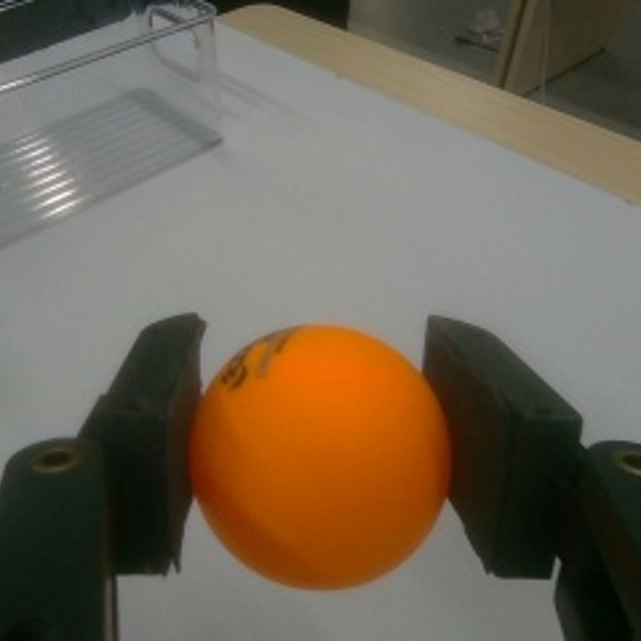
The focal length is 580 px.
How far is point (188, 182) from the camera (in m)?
0.317
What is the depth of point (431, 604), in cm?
17.0
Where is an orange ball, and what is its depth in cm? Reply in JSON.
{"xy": [319, 447], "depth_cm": 7.0}
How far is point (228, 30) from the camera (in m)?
0.451
